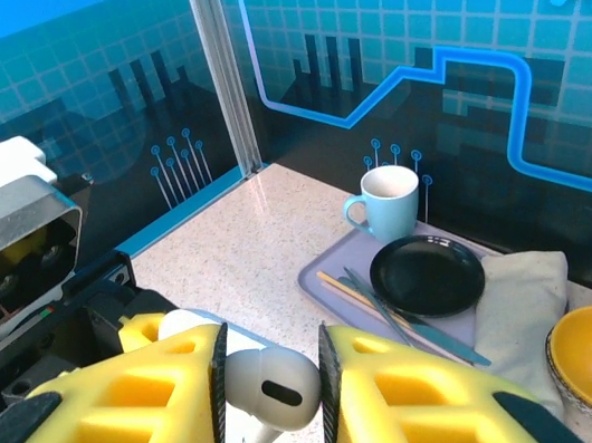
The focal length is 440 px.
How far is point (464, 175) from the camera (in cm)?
61.9
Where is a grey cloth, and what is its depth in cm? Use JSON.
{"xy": [523, 302], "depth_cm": 52.1}
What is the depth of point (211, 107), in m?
0.912
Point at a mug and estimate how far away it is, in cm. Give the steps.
Position in the image: (389, 185)
Opposite edges: (369, 234), (406, 167)
Span in pixels = √((406 − 369)² + (234 − 167)²) = 77 px
Real span ≈ 11.8 cm
Depth = focal length × real span ÷ span in pixels = 440 × 11.8 ÷ 77 = 67.4 cm
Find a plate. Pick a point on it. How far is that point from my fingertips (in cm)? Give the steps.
Where the fingertips would meet: pixel (273, 346), depth ≈ 9.3 cm
Plate: pixel (426, 275), depth ≈ 61.0 cm
Forward = object depth − fingertip depth = 61.0 − 9.3 = 51.7 cm
Right of the fingertips ≈ 22.1 cm
Down from the fingertips ≈ 9.3 cm
Total distance = √(forward² + right² + down²) = √(51.7² + 22.1² + 9.3²) = 57.0 cm
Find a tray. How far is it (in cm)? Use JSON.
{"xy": [356, 249], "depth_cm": 68.9}
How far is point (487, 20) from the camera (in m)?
0.489
